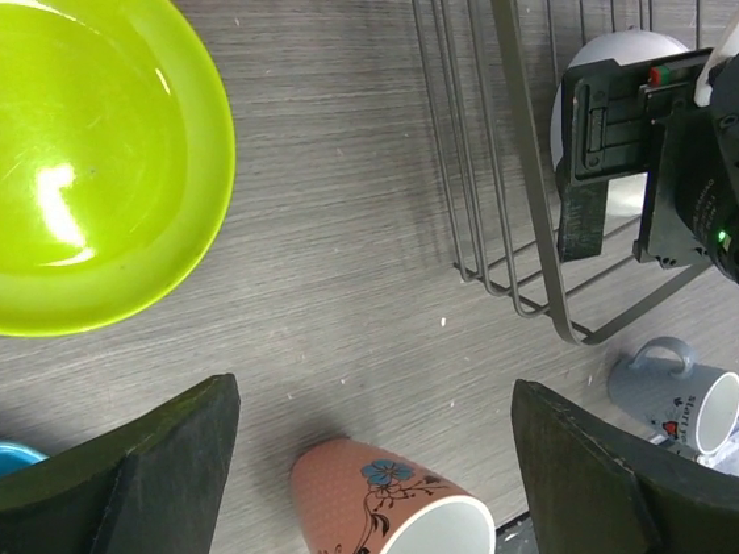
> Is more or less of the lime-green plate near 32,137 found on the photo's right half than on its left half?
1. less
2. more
1
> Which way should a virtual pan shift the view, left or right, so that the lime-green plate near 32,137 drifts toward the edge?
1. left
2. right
2
